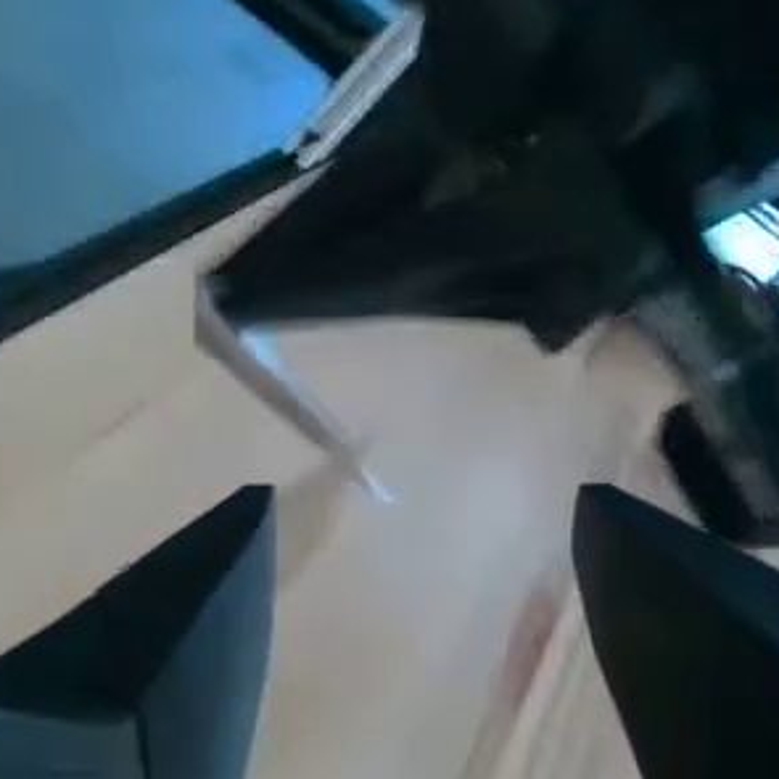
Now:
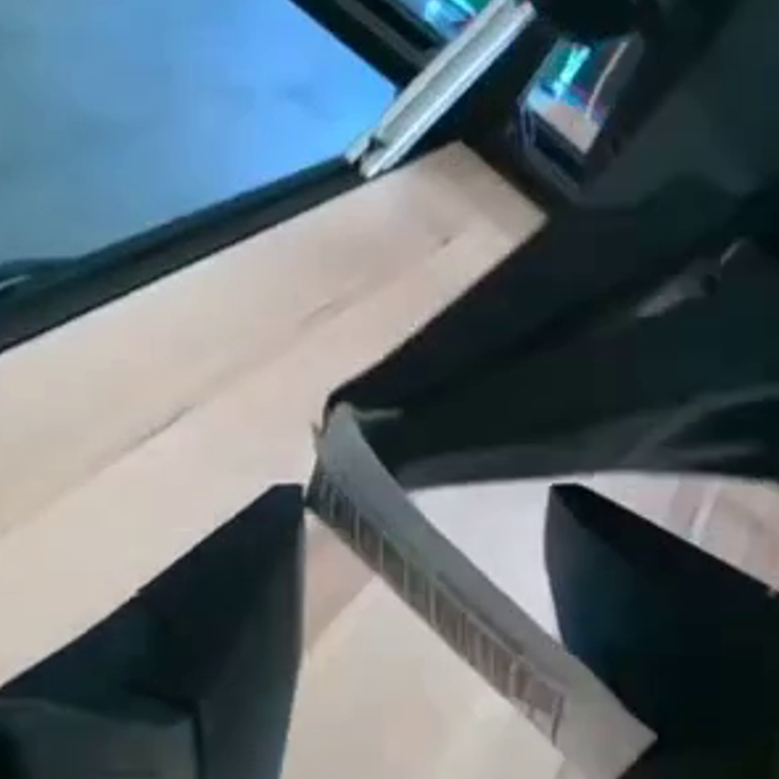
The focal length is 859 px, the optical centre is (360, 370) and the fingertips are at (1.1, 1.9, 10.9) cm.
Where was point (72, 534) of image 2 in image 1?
[43, 527]
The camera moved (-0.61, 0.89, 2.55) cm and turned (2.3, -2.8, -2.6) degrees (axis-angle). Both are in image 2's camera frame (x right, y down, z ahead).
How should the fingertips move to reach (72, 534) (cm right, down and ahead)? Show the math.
Same point in image 1: (43, 527)
Lens distortion: small, but the parallax is too slight for a reliable depth
Estimated depth ~ 24.2 cm
Right of the camera = (x - centre x) * depth / focal length = (72 - 360) * 24.2 / 859 = -8.1 cm
Down from the camera = (y - centre y) * depth / focal length = (534 - 370) * 24.2 / 859 = 4.6 cm
Offset = (right, down, depth) - fingertips = (-8.1, 4.6, 24.2) - (1.1, 1.9, 10.9) = (-9.2, 2.7, 13.3) cm
Between the fingers? no
